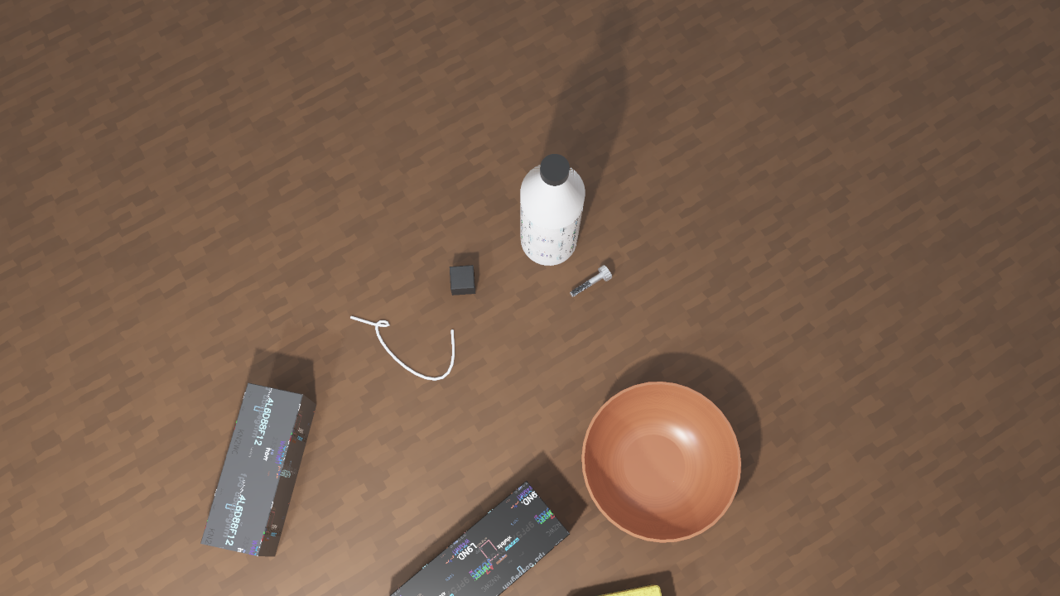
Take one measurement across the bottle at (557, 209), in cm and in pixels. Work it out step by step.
True span ~ 6.7 cm
Opposite edges: (520, 208), (582, 211)
Apparent span = sqrt((582 - 520)**2 + (211 - 208)**2) = 62 px
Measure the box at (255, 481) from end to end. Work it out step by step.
True span ~ 17.5 cm
Opposite edges: (237, 551), (281, 390)
Apparent span = sqrt((281 - 237)**2 + (551 - 390)**2) = 167 px
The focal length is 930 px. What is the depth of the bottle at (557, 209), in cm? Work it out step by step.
Distance from the camera = focal length * true span / apparent span = 930 * 6.7 / 62 = 100.5 cm
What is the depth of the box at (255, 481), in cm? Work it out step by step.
Distance from the camera = focal length * true span / apparent span = 930 * 17.5 / 167 = 97.5 cm
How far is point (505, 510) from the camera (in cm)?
100.0
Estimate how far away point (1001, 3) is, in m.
1.25
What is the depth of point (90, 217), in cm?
115.8
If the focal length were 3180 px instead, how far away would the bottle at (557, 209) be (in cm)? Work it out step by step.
Distance from the camera = focal length * true span / apparent span = 3180 * 6.7 / 62 = 343.6 cm
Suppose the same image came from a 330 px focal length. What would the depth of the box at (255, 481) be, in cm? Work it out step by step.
Distance from the camera = focal length * true span / apparent span = 330 * 17.5 / 167 = 34.6 cm
